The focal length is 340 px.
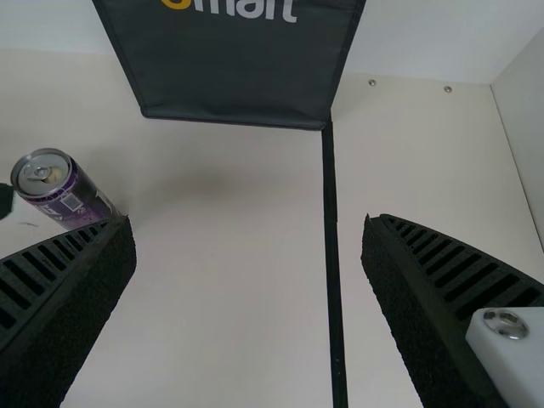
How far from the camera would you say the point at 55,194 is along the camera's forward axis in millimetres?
307

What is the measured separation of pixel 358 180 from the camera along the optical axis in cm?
50.4

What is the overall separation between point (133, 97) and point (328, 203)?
35.9 cm

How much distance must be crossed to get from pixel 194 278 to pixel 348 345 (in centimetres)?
20.8

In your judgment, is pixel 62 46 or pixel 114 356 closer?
pixel 114 356

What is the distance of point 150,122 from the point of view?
52.5cm

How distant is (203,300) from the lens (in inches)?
16.34

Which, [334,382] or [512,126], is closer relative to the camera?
[334,382]

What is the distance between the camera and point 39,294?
0.078 metres

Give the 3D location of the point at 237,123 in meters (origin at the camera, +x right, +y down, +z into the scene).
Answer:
(-0.056, -0.128, 0.533)

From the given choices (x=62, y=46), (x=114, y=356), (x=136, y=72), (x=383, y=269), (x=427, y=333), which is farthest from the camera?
(x=62, y=46)

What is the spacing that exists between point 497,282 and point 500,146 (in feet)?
1.934

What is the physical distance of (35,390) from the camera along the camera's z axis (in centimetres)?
6.5

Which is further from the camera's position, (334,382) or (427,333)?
(334,382)

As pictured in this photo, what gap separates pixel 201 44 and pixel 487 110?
1.640ft

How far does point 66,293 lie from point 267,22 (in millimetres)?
376

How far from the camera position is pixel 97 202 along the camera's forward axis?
0.364 m

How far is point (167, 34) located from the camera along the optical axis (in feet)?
1.296

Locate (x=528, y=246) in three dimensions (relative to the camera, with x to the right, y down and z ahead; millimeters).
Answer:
(370, 61, 478)

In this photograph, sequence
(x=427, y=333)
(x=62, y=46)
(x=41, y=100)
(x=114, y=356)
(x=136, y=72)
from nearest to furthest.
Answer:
(x=427, y=333) < (x=114, y=356) < (x=136, y=72) < (x=41, y=100) < (x=62, y=46)

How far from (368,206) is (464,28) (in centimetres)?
32.3

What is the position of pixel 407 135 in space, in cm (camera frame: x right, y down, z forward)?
(22.2, -11.2, 54.8)

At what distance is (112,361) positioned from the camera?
37.9 cm
